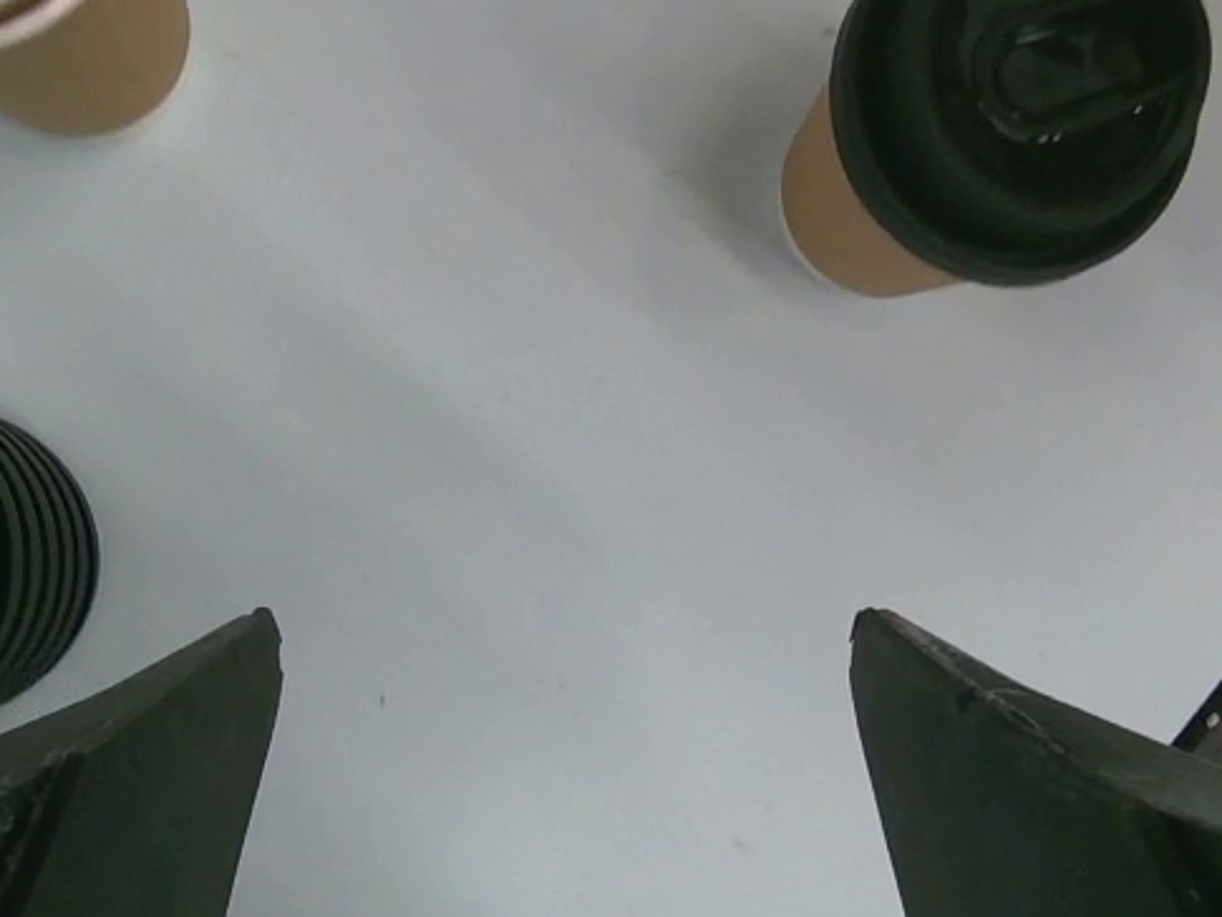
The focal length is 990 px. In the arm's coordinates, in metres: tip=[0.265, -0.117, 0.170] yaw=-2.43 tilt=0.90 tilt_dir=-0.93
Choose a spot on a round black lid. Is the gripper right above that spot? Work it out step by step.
Round black lid: pixel (1021, 64)
Where the gripper would land: (525, 583)
Gap right in the picture: about 0.106 m
Gap up in the picture: about 0.117 m
Picture right, in the arm's axes = (cos(yaw), sin(yaw)) = (cos(-2.43), sin(-2.43)) = (-0.757, -0.653)
Picture up, in the arm's axes = (-sin(yaw), cos(yaw)) = (0.653, -0.757)
Move = gap right * picture right + gap up * picture up = 0.106 * (-0.757, -0.653) + 0.117 * (0.653, -0.757) = (-0.004, -0.158) m
New position = tip + move = (0.265, -0.117) + (-0.004, -0.158) = (0.261, -0.275) m
Length of the move = sqrt((-0.004)^2 + (-0.158)^2) = 0.158 m
Lined up (within 0.02 m)? 0.158 >= 0.02, so no
